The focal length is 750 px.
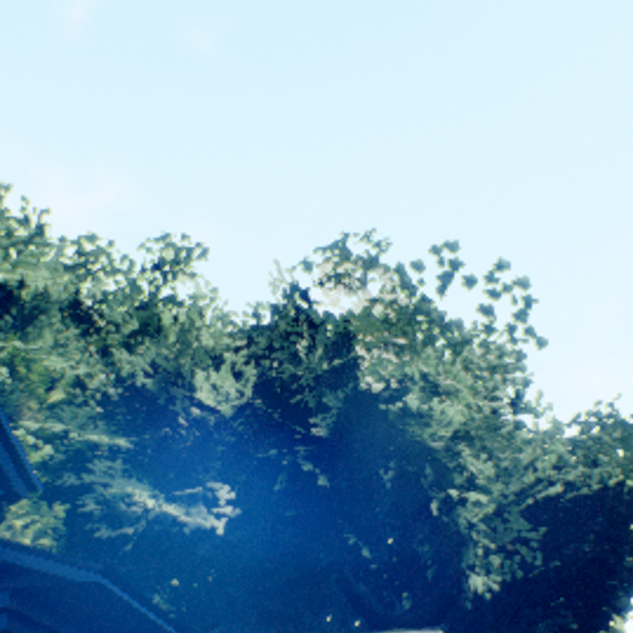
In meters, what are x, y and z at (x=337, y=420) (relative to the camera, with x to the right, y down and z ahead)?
(0.71, 3.65, 25.14)

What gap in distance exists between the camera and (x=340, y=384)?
26263 mm

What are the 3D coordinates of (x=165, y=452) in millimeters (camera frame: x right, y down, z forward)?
(-5307, 4949, 26003)

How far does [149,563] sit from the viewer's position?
108 feet

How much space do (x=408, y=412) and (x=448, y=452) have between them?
1.96 m

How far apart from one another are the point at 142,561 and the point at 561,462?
19.5 meters

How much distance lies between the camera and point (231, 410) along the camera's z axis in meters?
25.1

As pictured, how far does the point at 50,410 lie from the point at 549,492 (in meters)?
17.8

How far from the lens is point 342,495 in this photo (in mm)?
23630

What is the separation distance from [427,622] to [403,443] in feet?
23.4

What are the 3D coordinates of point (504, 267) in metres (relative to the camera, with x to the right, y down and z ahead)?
(6.81, -1.55, 27.94)

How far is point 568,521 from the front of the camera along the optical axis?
2604cm

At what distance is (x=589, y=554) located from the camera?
942 inches

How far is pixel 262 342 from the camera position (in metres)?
27.7

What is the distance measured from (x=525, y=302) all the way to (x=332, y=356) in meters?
7.41

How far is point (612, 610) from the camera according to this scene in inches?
1000

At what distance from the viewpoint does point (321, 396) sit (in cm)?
2565
